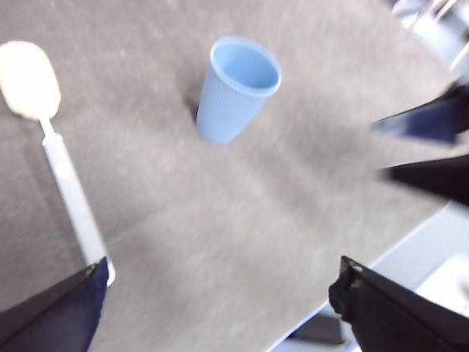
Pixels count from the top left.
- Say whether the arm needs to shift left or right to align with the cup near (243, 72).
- right
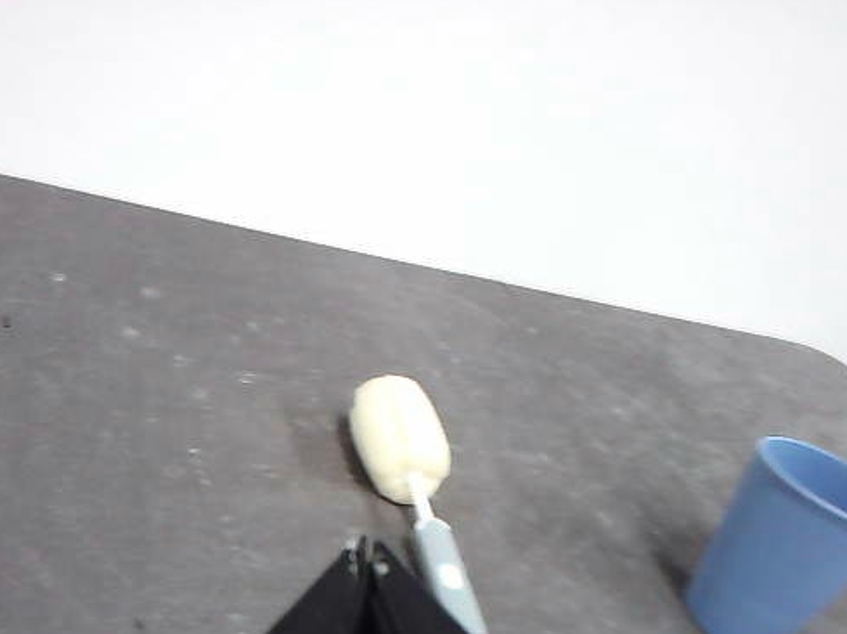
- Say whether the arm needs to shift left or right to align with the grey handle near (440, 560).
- right
